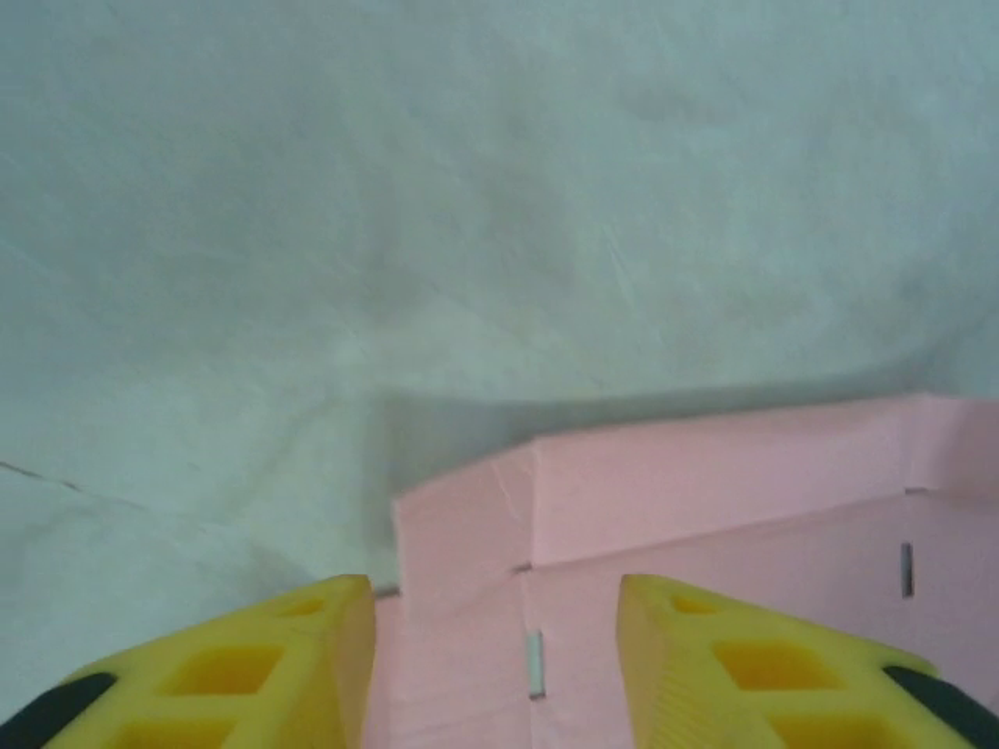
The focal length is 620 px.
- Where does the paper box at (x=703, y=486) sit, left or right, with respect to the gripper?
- Right
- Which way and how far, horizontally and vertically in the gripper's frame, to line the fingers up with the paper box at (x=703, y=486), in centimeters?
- Right 6.6 cm, then down 4.2 cm
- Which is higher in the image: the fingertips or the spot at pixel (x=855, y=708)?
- The fingertips
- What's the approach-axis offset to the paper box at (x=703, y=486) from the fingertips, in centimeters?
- 8.9 cm
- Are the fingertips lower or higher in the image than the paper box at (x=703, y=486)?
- Lower
